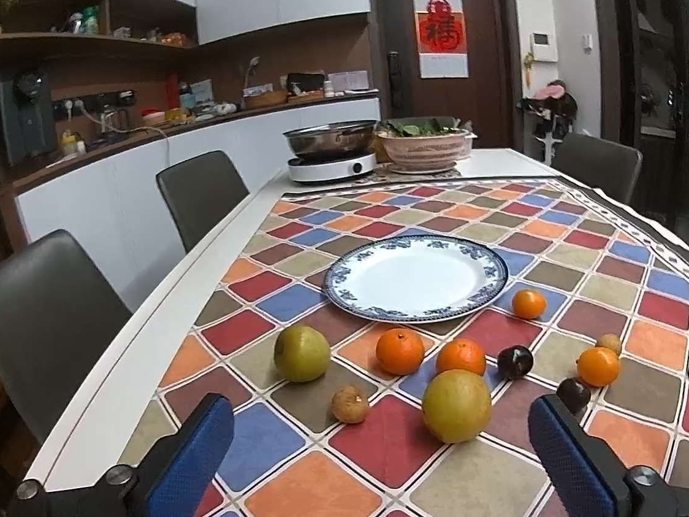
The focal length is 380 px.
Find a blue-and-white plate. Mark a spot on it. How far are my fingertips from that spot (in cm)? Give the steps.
Where the fingertips would meet: pixel (379, 390), depth ≈ 13.1 cm
Blue-and-white plate: pixel (410, 278), depth ≈ 45.0 cm
Forward = object depth − fingertip depth = 45.0 − 13.1 = 31.9 cm
Right of the fingertips ≈ 3.6 cm
Down from the fingertips ≈ -5.2 cm
Distance = √(forward² + right² + down²) = √(31.9² + 3.6² + (-5.2)²) = 32.5 cm
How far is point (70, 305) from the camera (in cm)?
61.5
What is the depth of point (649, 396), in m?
0.244
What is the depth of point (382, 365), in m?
0.304
